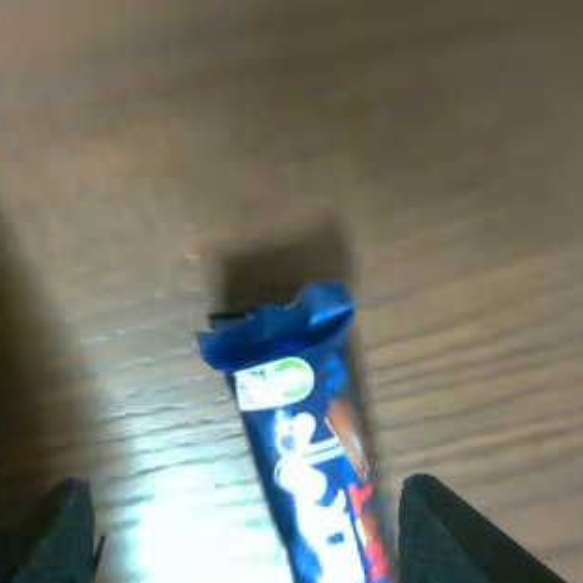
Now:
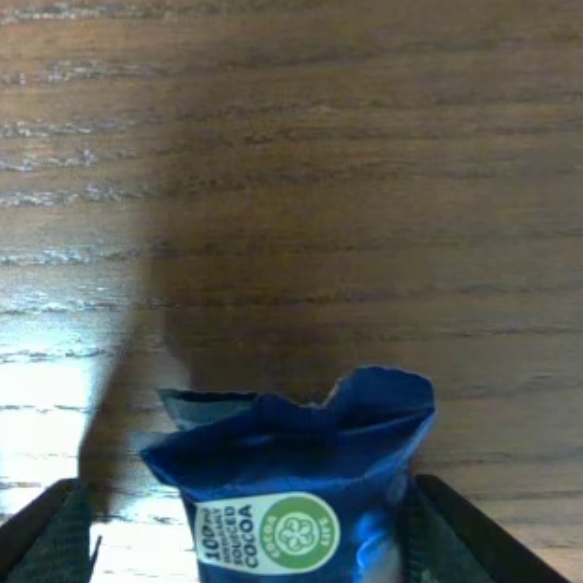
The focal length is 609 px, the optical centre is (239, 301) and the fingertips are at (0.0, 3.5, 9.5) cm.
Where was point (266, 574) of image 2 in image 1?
[278, 406]
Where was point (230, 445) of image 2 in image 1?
[250, 343]
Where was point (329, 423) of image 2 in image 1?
[299, 320]
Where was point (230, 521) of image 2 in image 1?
[255, 380]
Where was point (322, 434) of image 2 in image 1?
[296, 328]
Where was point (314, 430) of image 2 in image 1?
[292, 326]
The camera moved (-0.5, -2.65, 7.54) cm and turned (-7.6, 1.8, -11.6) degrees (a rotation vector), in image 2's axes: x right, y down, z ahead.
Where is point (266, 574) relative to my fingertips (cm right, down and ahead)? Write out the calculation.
Match in image 1: (278, 406)
Lens distortion: small
Without the rotation = (278, 406) rotated by (7.6, -1.8, 11.6) degrees = (245, 328)
Parallax in y = 328 - 574 = -246 px
Pixels from centre = 328 - 301 = 27 px
Depth = (focal length × move down - pixels from centre × move ahead) / parallax = (609 × (-2.65) - 27 × 7.54) / (-246) = (-1613.85 - 203.58) / (-246) = -1817.43 / (-246) = 7.4 cm
Right of the camera = (x - centre x) × depth / focal length = (266 - 239) × 7.4 / 609 = 0.3 cm
Down from the camera = (y - centre y) × depth / focal length = (574 - 301) × 7.4 / 609 = 3.3 cm
Offset = (right, down, depth) - fingertips = (0.3, 3.3, 7.4) - (0.0, 3.5, 9.5) = (0.3, -0.2, -2.1) cm
If I closed now, would that point be between the fingertips? maybe
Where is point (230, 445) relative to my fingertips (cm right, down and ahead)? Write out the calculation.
Match in image 1: (250, 343)
Lens distortion: small
Without the rotation = (250, 343) rotated by (7.6, -1.8, 11.6) degrees = (230, 262)
Parallax in y = 262 - 445 = -183 px
Pixels from centre = 262 - 301 = -39 px
Depth = (focal length × move down - pixels from centre × move ahead) / parallax = (609 × (-2.65) - (-39) × 7.54) / (-183) = (-1613.85 - (-294.06)) / (-183) = -1319.79 / (-183) = 7.2 cm
Right of the camera = (x - centre x) × depth / focal length = (230 - 239) × 7.2 / 609 = -0.1 cm
Down from the camera = (y - centre y) × depth / focal length = (445 - 301) × 7.2 / 609 = 1.7 cm
Offset = (right, down, depth) - fingertips = (-0.1, 1.7, 7.2) - (0.0, 3.5, 9.5) = (-0.1, -1.8, -2.3) cm
If I closed now, would that point be between the fingertips? no
